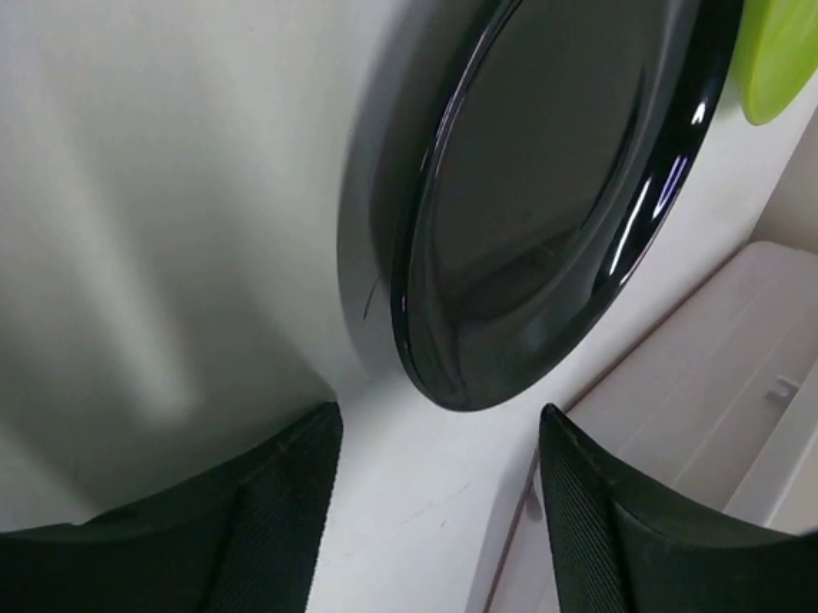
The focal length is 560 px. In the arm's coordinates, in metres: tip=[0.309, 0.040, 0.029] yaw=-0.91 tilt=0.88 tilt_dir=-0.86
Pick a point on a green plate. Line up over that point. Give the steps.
Green plate: at (787, 39)
Spot straight below the gripper: (383, 374)
Offset right in the image: about 0.237 m
Offset up in the image: about 0.029 m
Image right, in the arm's axes = (cos(yaw), sin(yaw)) = (cos(-0.91), sin(-0.91)) = (0.614, -0.790)
Image up, in the arm's axes = (-sin(yaw), cos(yaw)) = (0.790, 0.614)
Move = offset right * image right + offset up * image up = 0.237 * (0.614, -0.790) + 0.029 * (0.790, 0.614) = (0.168, -0.169) m
New position = tip + move = (0.309, 0.040) + (0.168, -0.169) = (0.477, -0.129) m
Distance to move = sqrt(0.168^2 + (-0.169)^2) = 0.238 m
Lined up already (within 0.02 m)? 0.238 >= 0.02, so no
